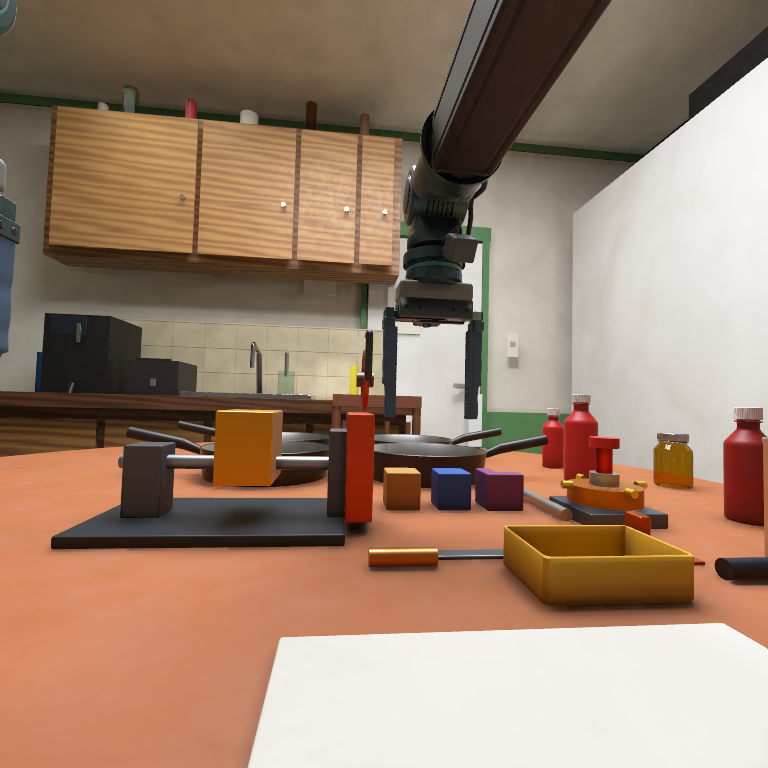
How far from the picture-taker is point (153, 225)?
7.895ft

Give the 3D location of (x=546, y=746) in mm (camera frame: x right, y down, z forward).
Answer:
(65, 144, 166)

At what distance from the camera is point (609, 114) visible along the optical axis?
2.780m

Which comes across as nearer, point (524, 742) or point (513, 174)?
point (524, 742)

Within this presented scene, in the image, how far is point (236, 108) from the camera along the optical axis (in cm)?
281.8

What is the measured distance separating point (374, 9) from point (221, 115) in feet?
4.378

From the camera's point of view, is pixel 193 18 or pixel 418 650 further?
pixel 193 18

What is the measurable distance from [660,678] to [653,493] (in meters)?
0.602

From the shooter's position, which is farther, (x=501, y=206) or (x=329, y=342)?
(x=501, y=206)

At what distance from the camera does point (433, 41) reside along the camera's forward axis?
2256 millimetres

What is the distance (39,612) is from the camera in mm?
273

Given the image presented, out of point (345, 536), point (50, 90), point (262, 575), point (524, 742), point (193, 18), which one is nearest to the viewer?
point (524, 742)

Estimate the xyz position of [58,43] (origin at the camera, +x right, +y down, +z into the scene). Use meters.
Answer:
(-1.819, -1.903, 2.334)

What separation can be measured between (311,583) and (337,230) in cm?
245.6

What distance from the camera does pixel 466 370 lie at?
47.3cm

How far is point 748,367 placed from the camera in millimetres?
1656

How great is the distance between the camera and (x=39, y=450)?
2.071 metres

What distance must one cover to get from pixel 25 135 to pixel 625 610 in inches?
155.42

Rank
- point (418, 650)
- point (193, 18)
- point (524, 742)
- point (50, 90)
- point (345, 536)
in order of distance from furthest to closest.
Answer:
point (50, 90) > point (193, 18) > point (345, 536) > point (418, 650) > point (524, 742)

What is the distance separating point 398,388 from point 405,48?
196.2 centimetres

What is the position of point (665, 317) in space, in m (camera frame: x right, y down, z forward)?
(1.407, -0.332, 2.088)

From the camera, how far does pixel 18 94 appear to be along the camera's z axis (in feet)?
8.988

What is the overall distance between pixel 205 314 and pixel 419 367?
58.81 inches
